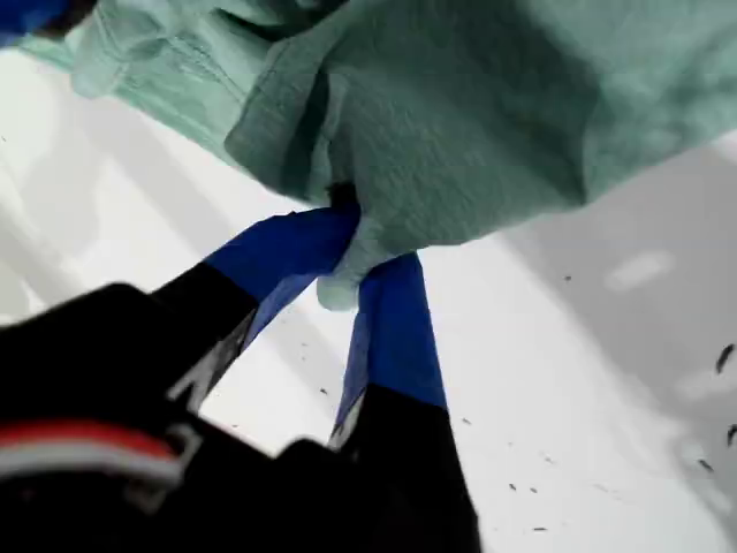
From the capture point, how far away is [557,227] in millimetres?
187

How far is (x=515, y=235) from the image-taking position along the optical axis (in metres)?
0.195

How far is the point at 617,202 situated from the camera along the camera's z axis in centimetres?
17.5
